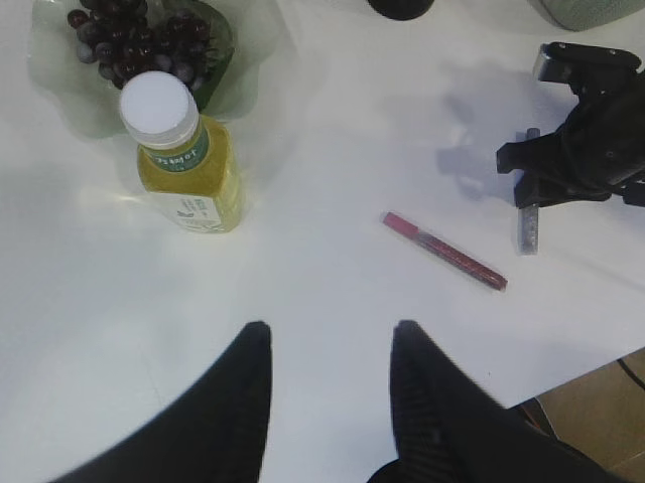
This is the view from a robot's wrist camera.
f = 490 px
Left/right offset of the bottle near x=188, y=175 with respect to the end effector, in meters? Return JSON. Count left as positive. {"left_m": 0.094}
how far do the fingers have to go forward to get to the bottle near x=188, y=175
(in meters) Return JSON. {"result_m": 0.220}
